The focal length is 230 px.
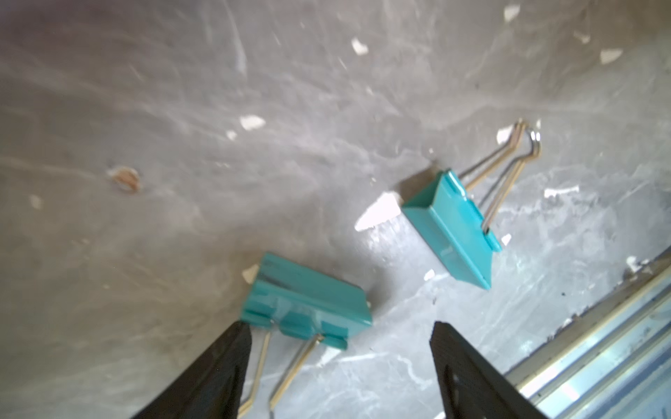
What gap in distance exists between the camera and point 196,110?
9.0 cm

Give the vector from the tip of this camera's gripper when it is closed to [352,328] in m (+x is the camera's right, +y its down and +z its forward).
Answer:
(0.007, 0.001, 0.008)

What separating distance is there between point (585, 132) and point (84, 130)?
241 millimetres

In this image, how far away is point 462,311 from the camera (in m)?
0.132

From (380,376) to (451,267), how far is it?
0.067 m

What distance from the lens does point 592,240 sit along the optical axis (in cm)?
14.9

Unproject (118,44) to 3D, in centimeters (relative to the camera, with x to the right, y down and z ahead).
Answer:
(-7.7, -5.2, 8.2)

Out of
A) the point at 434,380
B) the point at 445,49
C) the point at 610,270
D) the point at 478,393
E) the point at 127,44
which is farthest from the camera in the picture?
the point at 610,270

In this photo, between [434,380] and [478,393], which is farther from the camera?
[434,380]

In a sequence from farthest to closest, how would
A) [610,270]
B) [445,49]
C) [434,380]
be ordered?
[610,270], [434,380], [445,49]

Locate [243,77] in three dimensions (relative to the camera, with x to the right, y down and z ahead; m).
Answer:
(-0.037, -0.047, 0.092)

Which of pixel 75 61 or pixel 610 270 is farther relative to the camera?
pixel 610 270

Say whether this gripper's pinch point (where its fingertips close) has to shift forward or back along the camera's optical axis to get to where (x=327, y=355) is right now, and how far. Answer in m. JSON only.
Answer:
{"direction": "forward", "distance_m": 0.022}

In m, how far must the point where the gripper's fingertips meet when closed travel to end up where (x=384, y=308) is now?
0.035

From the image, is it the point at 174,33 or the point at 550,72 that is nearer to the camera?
the point at 174,33

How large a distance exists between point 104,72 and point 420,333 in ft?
0.574

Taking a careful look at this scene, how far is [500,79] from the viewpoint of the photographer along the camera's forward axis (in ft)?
0.387

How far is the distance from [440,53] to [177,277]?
14.9 centimetres

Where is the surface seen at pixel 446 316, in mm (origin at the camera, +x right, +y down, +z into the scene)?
(61, 59, 130)

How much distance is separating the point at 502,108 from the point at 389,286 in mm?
103

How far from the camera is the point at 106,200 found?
88mm

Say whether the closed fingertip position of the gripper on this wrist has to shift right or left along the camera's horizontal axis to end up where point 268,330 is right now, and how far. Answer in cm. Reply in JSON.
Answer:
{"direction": "left", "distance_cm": 3.1}

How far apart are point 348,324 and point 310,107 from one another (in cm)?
8.9

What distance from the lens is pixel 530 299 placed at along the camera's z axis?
14.3cm

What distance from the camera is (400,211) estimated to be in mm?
115

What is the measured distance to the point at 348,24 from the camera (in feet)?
0.323

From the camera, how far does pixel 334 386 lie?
4.74 inches
